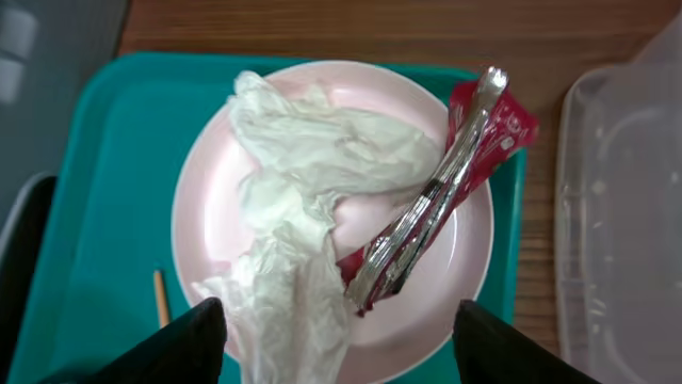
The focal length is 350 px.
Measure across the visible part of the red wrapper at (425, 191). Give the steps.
Physical size ≈ 12.8 cm
Edges: (345, 283), (510, 95)
Apparent size = √((510 - 345)² + (283 - 95)²) = 250 px
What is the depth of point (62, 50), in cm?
24.0
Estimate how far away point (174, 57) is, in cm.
24.4
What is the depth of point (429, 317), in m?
0.188
